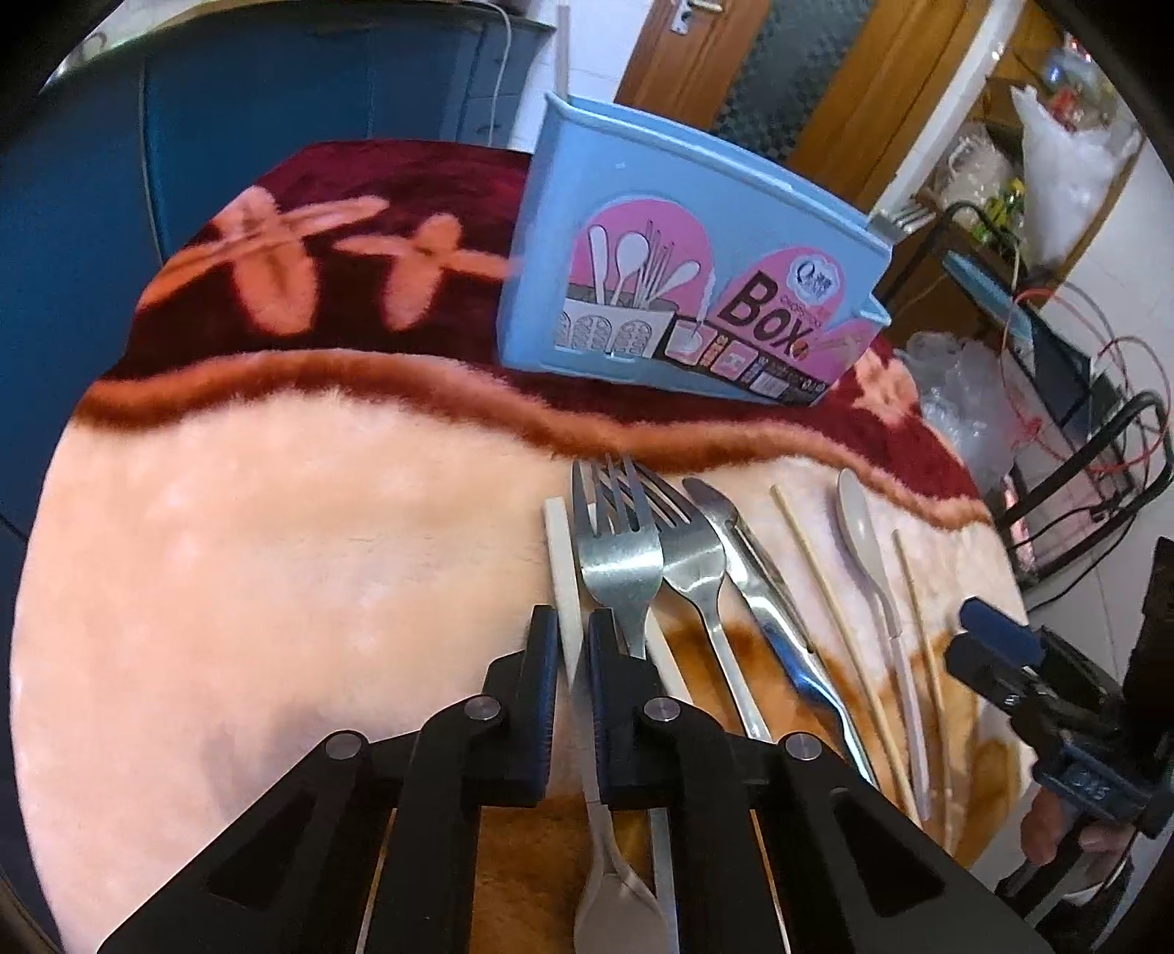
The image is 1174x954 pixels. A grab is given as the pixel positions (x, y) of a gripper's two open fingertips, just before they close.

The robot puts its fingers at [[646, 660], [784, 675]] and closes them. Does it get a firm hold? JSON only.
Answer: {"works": false, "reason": "slips"}

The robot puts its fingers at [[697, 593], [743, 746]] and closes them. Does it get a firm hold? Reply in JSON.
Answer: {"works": false, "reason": "slips"}

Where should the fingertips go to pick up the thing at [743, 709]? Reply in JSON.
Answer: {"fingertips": [[693, 702], [756, 659]]}

